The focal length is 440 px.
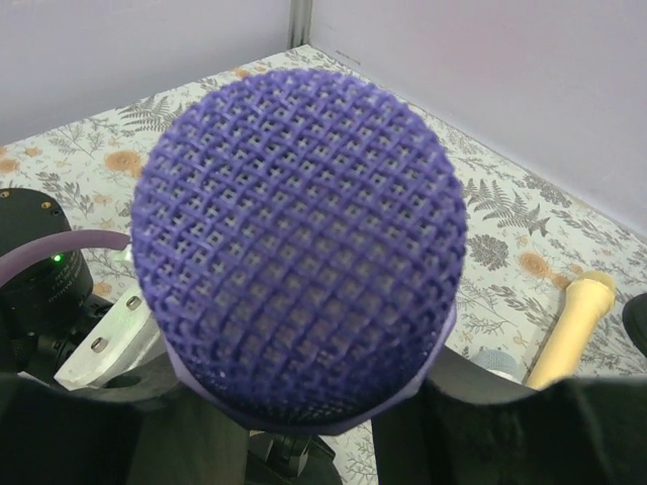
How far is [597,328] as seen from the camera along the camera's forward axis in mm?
513

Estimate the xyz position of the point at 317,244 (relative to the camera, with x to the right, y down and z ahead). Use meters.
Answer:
(-0.001, 0.000, 0.064)

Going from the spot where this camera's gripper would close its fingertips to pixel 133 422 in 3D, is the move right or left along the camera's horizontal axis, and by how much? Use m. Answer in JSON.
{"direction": "left", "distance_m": 0.016}

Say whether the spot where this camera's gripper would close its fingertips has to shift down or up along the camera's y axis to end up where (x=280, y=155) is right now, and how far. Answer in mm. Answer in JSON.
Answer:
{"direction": "up", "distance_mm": 34}

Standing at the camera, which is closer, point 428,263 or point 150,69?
point 428,263

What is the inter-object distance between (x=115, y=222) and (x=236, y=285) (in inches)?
19.99

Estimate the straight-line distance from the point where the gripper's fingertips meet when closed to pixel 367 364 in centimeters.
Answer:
8.6

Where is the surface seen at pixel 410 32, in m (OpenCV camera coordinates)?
(0.149, -0.358, 0.752)

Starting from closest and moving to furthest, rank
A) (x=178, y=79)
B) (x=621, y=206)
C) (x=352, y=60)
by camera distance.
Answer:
(x=621, y=206) < (x=178, y=79) < (x=352, y=60)

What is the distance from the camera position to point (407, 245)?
0.065 m

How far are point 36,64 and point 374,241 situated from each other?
0.700 meters

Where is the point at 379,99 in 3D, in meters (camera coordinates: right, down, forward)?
(0.009, -0.023, 0.071)

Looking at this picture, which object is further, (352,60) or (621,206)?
(352,60)

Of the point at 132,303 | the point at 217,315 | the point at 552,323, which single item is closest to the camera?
the point at 217,315

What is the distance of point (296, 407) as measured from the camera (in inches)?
2.52

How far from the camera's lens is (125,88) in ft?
2.313

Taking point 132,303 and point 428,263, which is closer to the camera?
point 428,263

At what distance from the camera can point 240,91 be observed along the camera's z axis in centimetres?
7.0

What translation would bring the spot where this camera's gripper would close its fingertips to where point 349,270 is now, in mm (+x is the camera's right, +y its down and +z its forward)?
(8, -16, -85)

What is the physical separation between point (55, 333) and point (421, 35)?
72.3 centimetres

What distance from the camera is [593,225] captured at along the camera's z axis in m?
0.640

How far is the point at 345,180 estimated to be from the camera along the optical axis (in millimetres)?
67

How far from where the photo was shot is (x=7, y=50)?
1.806 ft

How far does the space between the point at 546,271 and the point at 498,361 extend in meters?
0.193

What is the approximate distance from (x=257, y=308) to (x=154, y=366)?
0.114 feet

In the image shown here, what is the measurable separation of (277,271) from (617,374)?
0.542 meters

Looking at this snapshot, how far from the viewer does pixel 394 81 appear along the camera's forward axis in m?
0.821
